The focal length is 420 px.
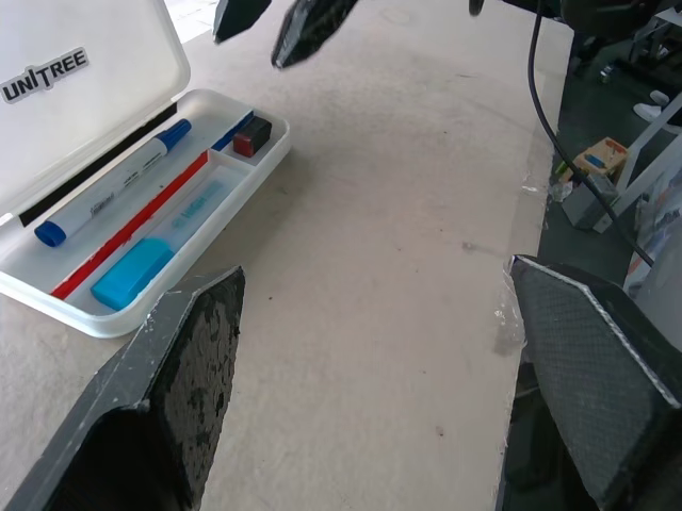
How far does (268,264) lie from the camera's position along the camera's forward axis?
0.770 feet

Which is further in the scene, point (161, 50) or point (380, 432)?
point (161, 50)

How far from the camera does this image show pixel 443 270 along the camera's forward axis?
255 mm

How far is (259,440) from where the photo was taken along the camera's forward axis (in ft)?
0.58

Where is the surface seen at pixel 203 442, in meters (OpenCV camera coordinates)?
(-0.024, 0.033, 0.074)

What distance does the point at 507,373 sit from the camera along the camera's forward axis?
0.22 metres

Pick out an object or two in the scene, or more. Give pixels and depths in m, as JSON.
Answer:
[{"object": "thin red marker", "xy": [133, 228], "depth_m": 0.231}, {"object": "blue-capped white marker", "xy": [104, 200], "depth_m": 0.239}, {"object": "blue highlighter", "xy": [133, 275], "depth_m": 0.209}]

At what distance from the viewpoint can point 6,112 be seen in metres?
0.20

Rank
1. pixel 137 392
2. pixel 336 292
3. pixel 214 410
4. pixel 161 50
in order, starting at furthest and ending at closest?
1. pixel 161 50
2. pixel 336 292
3. pixel 214 410
4. pixel 137 392

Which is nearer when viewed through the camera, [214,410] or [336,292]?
[214,410]

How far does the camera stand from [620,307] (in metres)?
0.07

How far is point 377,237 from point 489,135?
0.17 m

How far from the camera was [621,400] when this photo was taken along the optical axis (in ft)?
0.21

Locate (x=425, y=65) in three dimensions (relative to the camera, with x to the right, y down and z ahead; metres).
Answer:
(0.087, -0.197, 0.426)

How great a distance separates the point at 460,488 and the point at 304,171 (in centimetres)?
20.8

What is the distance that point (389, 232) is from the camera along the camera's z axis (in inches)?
10.54

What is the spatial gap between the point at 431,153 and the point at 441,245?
0.317ft

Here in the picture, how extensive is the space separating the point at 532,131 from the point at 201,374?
39.0cm
